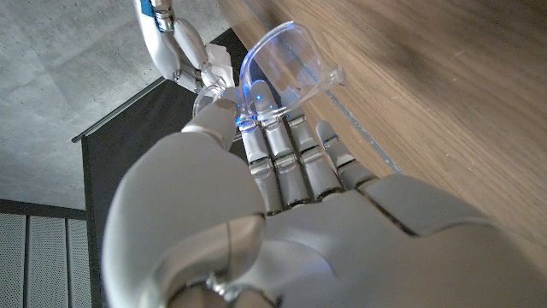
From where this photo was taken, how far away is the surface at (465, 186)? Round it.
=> Roughly 21 cm
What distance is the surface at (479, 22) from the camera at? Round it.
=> Roughly 14 cm
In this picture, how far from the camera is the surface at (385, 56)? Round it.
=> Roughly 22 cm
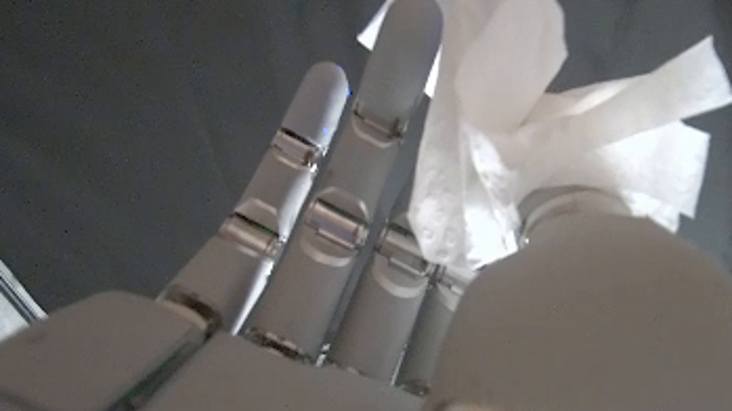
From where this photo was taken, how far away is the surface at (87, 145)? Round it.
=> Roughly 60 cm
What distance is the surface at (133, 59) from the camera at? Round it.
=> Roughly 54 cm
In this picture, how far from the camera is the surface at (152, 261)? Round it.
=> Roughly 72 cm
